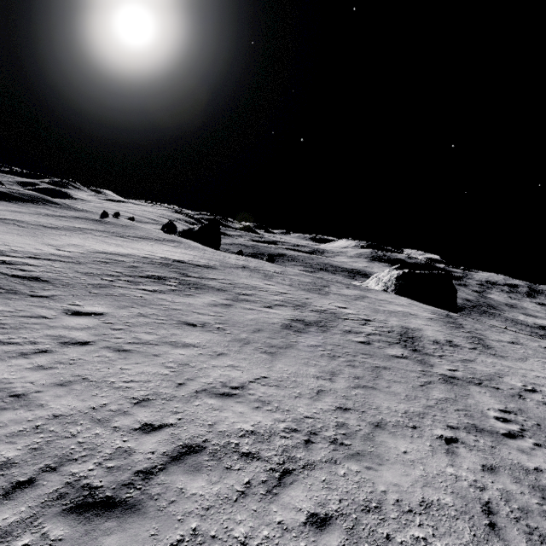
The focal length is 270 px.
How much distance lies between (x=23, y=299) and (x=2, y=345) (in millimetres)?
4819

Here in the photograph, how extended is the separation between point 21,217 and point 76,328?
39717 millimetres

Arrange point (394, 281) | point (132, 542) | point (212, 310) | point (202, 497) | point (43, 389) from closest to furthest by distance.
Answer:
point (132, 542) → point (202, 497) → point (43, 389) → point (212, 310) → point (394, 281)

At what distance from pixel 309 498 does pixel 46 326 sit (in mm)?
10816

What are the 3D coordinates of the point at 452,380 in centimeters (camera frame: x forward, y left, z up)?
(1362, -896, -538)

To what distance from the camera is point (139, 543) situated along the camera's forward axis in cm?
420

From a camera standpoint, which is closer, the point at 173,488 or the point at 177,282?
the point at 173,488

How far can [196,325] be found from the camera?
44.9 feet

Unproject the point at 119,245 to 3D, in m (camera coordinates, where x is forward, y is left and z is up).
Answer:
(32.56, 18.37, 3.31)

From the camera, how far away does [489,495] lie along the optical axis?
668 centimetres

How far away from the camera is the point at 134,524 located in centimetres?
443

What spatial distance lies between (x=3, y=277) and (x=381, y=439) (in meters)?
19.1

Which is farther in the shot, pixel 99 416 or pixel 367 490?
pixel 99 416

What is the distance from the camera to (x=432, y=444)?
8.16m

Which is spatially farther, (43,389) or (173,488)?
(43,389)

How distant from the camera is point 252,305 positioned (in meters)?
19.5

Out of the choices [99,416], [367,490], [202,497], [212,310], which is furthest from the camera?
[212,310]

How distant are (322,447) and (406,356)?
1095 centimetres

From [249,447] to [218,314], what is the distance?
10094mm

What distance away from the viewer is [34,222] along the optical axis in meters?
35.9

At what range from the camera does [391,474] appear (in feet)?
21.8

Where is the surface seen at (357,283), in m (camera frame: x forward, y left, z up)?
(57.69, -17.94, -2.25)

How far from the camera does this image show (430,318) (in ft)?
92.4
